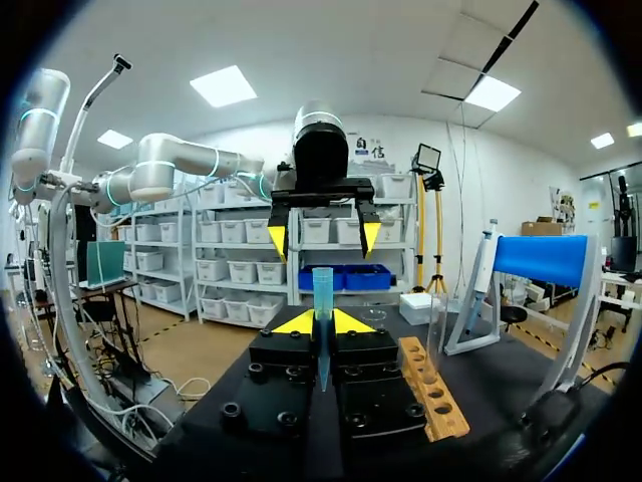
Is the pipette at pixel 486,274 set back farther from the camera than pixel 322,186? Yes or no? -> yes
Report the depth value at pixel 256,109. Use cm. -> 226.5 centimeters
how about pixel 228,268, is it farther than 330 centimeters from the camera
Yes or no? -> no
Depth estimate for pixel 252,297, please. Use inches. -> 86.4 inches
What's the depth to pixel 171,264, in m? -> 2.588 meters
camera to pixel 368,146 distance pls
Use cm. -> 243.2 centimeters
